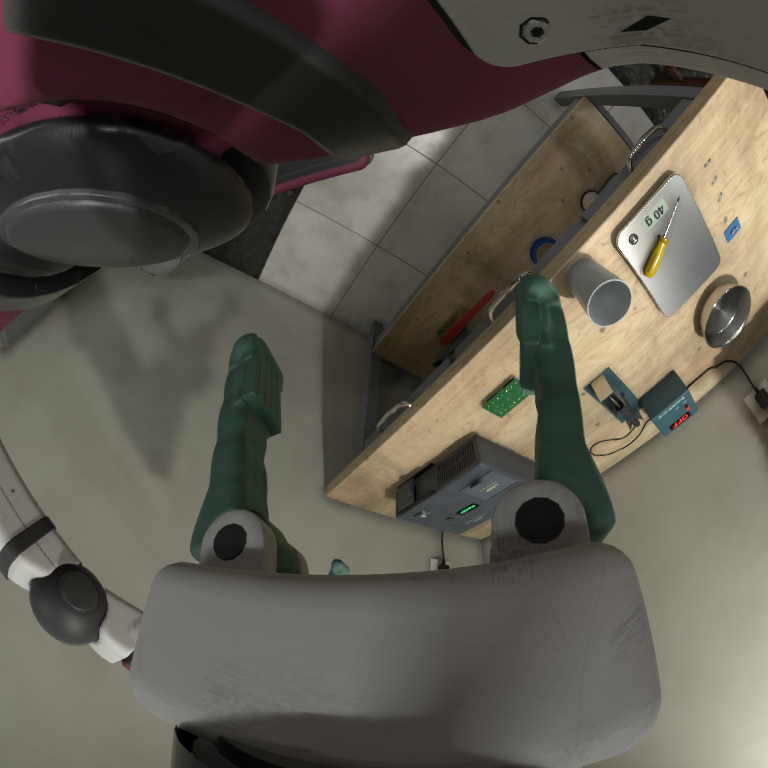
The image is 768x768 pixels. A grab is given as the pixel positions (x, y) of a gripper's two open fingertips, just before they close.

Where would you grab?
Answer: [[570, 297], [609, 261]]

